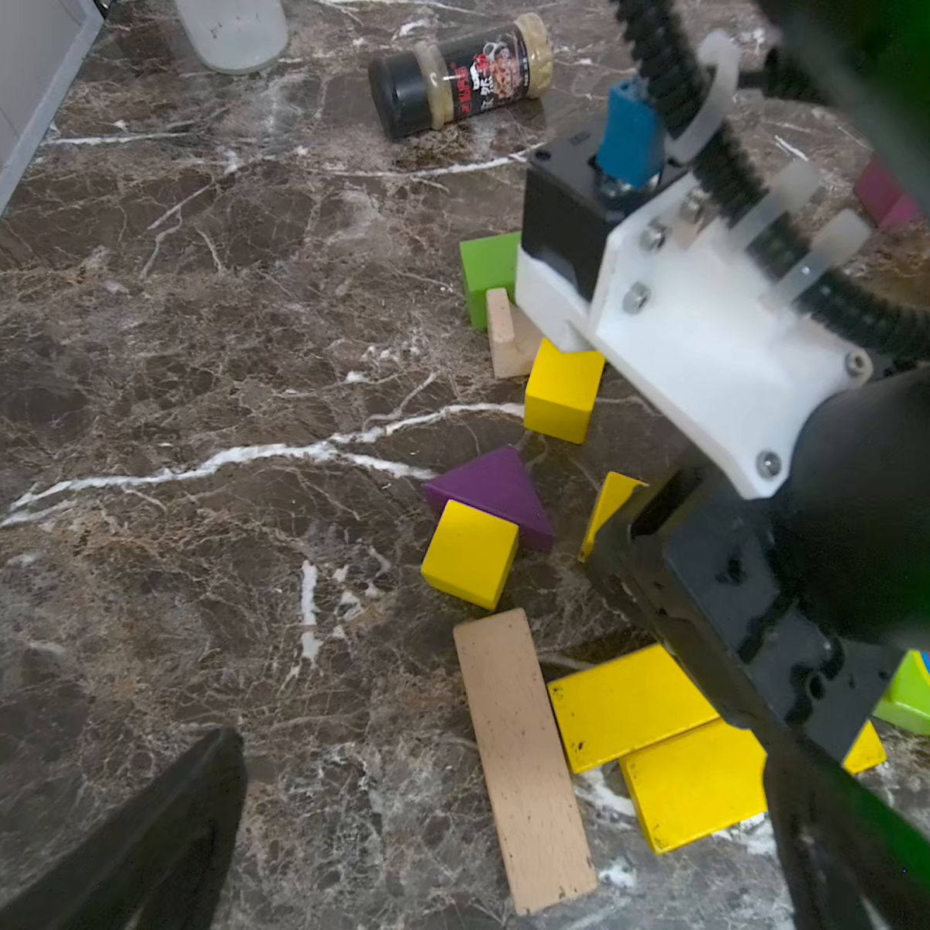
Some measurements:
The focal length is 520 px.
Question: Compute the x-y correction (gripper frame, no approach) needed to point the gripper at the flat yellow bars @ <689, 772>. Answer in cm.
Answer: Go 6.6 cm to the right and 8.7 cm down.

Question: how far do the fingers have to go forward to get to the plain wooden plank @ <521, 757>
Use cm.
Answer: 6.0 cm ahead.

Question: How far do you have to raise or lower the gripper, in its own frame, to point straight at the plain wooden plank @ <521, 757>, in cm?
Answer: Move the gripper 8.6 cm down.

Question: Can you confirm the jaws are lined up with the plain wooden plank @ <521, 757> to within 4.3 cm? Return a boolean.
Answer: false

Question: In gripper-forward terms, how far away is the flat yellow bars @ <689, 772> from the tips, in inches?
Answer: 2.2 in or so.

